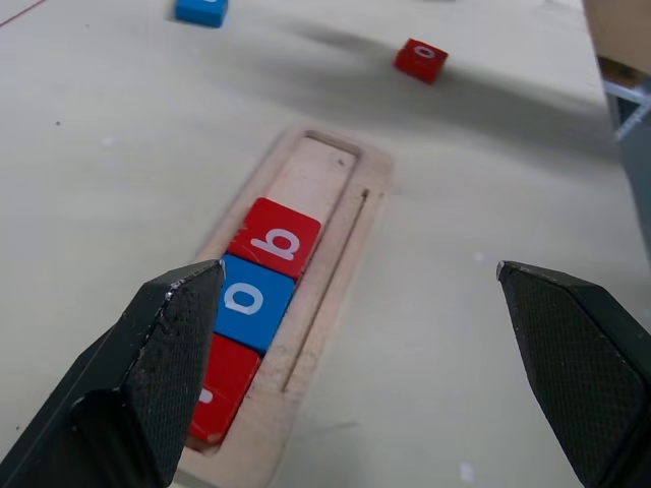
[request] Let me check the distance from the spot at column 158, row 402 to the spot at column 405, row 138. (Unit: cm)
[reply] The estimated distance from the spot at column 405, row 138 to the spot at column 158, row 402 is 19.7 cm.
[request] Estimate depth: the spot at column 456, row 209. (Unit: cm)
[reply] In this image, the depth of the spot at column 456, row 209 is roughly 20.3 cm.
[request] Tell me the distance between the spot at column 456, row 209 and the spot at column 590, row 78. (Unit: cm)
[reply] The segment joining the spot at column 456, row 209 and the spot at column 590, row 78 has a length of 22.0 cm.
[request] Camera-to-spot at column 536, row 278 range in cm?
[reply] In camera coordinates, the spot at column 536, row 278 has a depth of 8.6 cm.
[request] Which is the more faraway one, the spot at column 371, row 310 or the spot at column 214, row 268?
[reply] Ranking the spot at column 371, row 310 and the spot at column 214, row 268 by depth, the farther comes out as the spot at column 371, row 310.
[request] Between the spot at column 371, row 310 and the spot at column 536, row 278, how far is it in cm?
[reply] Measured in 3D, the distance from the spot at column 536, row 278 to the spot at column 371, row 310 is 8.3 cm.
[request] What's the distance from my viewpoint to the spot at column 405, row 138 in cm?
[reply] The spot at column 405, row 138 lies at roughly 22.8 cm from the camera.
[request] So how far away from us is the spot at column 158, row 402 in this picture in cm?
[reply] Along the camera's viewing axis, the spot at column 158, row 402 is 6.7 cm out.
